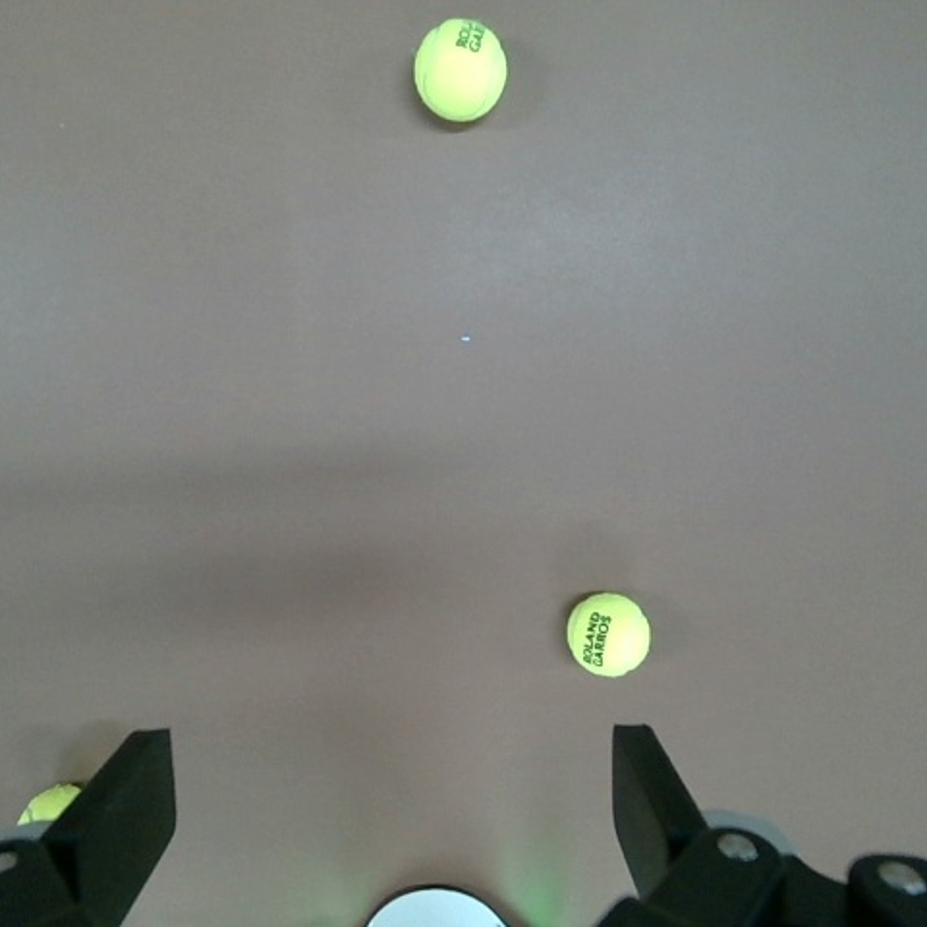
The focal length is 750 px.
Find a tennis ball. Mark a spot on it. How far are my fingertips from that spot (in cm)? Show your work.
Where the fingertips would meet: pixel (393, 738), depth ~ 16.4 cm
Tennis ball: pixel (462, 62), depth ~ 53.0 cm
Forward = object depth - fingertip depth = 53.0 - 16.4 = 36.6 cm
Right of the fingertips ~ 2.5 cm
Down from the fingertips ~ -34.8 cm
Total distance = sqrt(forward**2 + right**2 + down**2) = sqrt(36.6**2 + 2.5**2 + (-34.8)**2) = 50.6 cm
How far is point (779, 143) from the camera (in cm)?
59.2
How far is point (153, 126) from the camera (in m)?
0.594
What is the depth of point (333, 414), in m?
0.635
